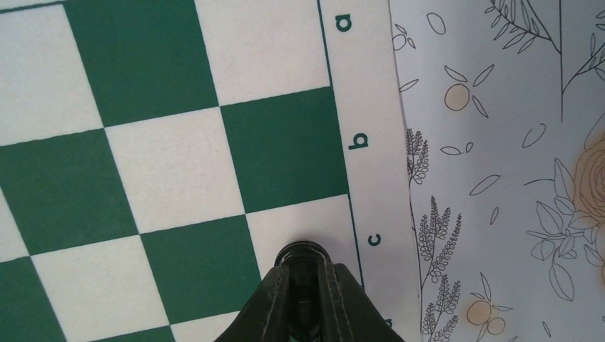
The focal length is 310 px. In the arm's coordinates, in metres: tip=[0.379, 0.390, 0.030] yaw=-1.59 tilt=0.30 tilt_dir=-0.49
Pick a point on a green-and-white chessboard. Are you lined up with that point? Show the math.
Green-and-white chessboard: pixel (202, 142)
Spot straight below the gripper: (309, 280)
Gap right in the picture ≈ -0.032 m
Gap up in the picture ≈ 0.043 m
Picture right, in the arm's axes = (cos(yaw), sin(yaw)) = (cos(-1.59), sin(-1.59)) = (-0.019, -1.000)
Picture up, in the arm's axes = (-sin(yaw), cos(yaw)) = (1.000, -0.019)
Move = gap right × picture right + gap up × picture up = -0.032 × (-0.019, -1.000) + 0.043 × (1.000, -0.019) = (0.044, 0.031) m
Target = tip + move = (0.379, 0.390) + (0.044, 0.031) = (0.423, 0.421) m
Distance to move = √(0.044² + 0.031²) = 0.054 m
Lined up (within 0.02 m)? 0.054 ≥ 0.02, so no
